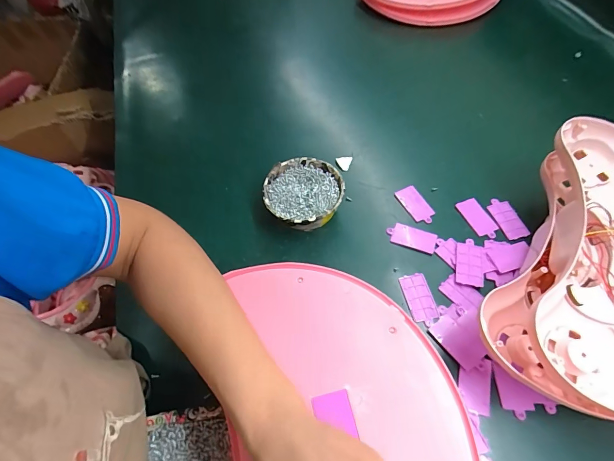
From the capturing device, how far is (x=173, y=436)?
1.059 ft

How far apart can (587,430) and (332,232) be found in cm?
35.3

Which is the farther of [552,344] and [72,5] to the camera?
[72,5]

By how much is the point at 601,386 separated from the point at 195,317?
37.0cm

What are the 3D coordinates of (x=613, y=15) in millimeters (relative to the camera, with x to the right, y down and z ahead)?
(775, -542, 844)

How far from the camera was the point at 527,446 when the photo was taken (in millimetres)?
342

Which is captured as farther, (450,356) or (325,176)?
(325,176)

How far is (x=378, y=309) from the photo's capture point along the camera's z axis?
0.347 metres

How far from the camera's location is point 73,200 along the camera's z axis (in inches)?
9.73

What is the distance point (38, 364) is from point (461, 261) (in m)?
0.442

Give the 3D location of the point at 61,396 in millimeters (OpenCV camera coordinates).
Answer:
(-146, 99, 199)

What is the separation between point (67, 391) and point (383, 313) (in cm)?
26.7

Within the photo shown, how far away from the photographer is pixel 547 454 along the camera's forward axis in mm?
337

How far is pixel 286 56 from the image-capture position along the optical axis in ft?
2.951

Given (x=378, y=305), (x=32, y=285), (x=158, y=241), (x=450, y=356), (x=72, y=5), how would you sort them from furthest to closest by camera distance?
(x=72, y=5) > (x=450, y=356) > (x=378, y=305) > (x=158, y=241) > (x=32, y=285)

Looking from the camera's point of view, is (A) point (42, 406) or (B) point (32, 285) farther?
(B) point (32, 285)

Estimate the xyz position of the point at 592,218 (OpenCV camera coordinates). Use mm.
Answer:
(320, -13, 373)

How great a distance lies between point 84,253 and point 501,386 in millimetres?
429

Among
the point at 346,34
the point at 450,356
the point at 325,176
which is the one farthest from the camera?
the point at 346,34

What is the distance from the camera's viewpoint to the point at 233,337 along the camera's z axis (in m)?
0.278

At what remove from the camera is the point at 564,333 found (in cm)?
32.7

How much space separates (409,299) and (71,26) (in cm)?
176.6

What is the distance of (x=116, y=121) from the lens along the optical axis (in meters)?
0.624
